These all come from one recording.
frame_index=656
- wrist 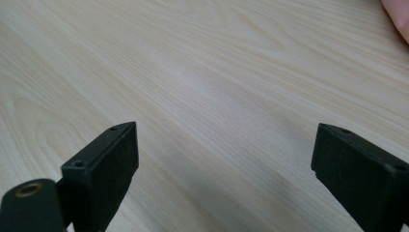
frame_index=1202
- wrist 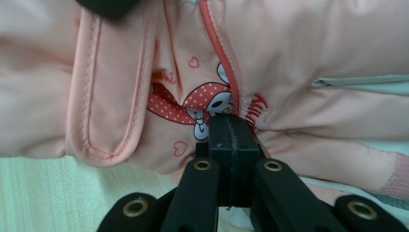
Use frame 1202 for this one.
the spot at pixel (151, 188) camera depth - 5 inches
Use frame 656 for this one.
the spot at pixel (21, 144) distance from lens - 6 inches
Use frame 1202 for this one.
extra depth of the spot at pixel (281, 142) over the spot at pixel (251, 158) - 1 inch
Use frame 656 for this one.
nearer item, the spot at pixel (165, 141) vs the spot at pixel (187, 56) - The spot at pixel (165, 141)
